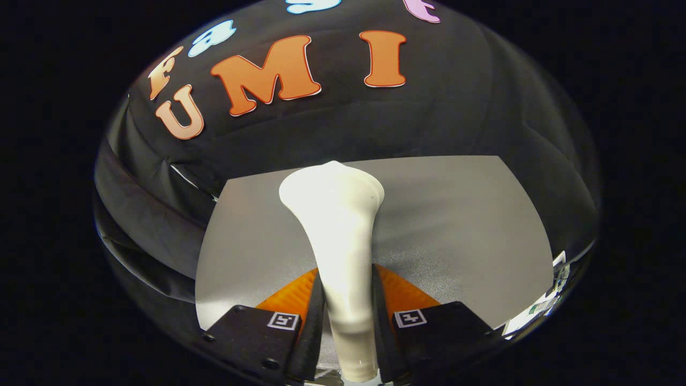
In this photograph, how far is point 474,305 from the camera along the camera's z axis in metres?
0.111

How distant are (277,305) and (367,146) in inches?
33.37

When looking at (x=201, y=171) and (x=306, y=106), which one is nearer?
(x=306, y=106)

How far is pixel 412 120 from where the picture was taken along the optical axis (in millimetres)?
743

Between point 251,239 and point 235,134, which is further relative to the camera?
point 235,134

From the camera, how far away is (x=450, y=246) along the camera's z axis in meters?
0.159

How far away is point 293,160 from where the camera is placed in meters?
0.802

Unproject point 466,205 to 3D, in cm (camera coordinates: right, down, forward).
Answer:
(15.1, 0.8, 18.7)

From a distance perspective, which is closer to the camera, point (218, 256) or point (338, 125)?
point (218, 256)

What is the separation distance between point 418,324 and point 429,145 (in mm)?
1026

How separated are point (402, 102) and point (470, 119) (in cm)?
47.0

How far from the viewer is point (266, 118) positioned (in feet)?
1.922

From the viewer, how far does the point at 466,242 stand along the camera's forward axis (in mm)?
159

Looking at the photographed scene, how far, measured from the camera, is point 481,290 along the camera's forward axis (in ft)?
0.391

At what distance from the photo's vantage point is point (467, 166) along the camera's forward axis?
0.230m

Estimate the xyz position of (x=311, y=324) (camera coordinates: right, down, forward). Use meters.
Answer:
(-0.018, 0.070, 0.064)

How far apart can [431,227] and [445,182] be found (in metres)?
0.083

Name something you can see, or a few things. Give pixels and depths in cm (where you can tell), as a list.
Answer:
- white garment steamer (337, 225)
- grey worktop (455, 225): 17.3 cm
